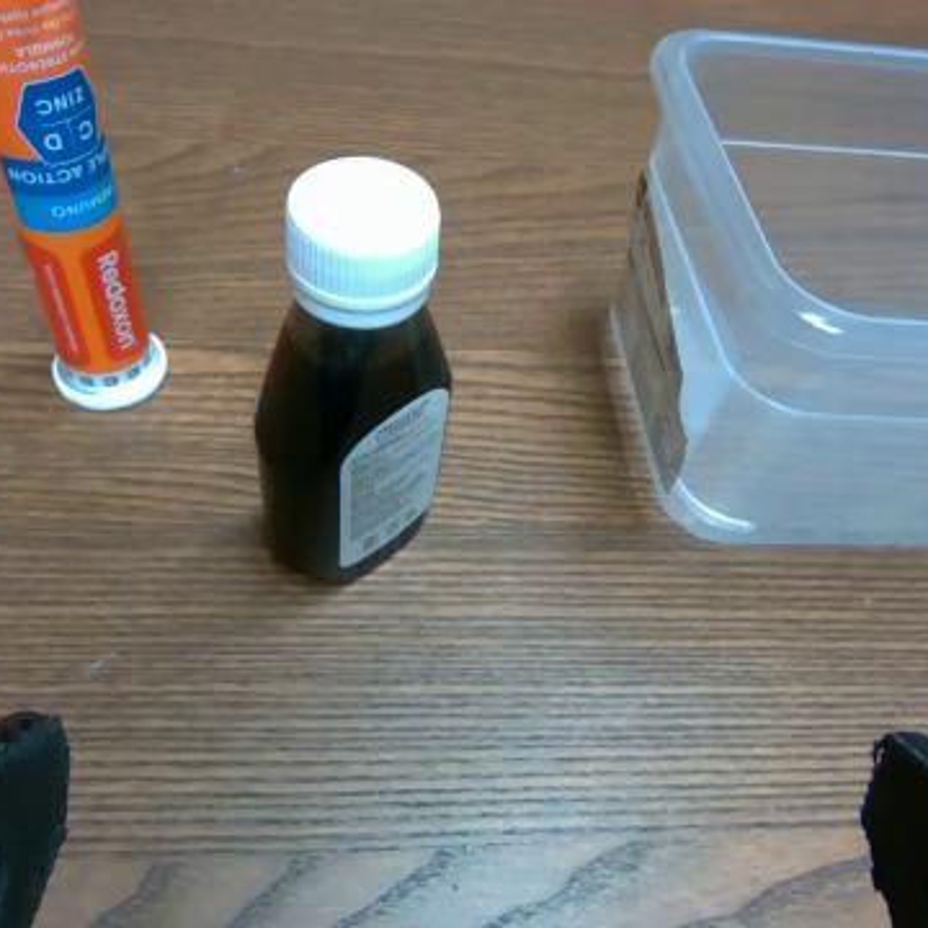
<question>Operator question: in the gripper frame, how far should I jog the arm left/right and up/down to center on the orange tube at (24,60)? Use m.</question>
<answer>It's 0.093 m left and 0.072 m up.</answer>
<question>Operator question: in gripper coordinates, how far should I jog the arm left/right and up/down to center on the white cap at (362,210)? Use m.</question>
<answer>It's 0.019 m left and 0.046 m up in the gripper's frame.</answer>
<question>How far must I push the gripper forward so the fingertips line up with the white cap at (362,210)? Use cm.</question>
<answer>Roughly 9.1 cm.</answer>
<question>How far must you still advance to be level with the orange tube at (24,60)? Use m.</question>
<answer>0.124 m from the fingertips.</answer>
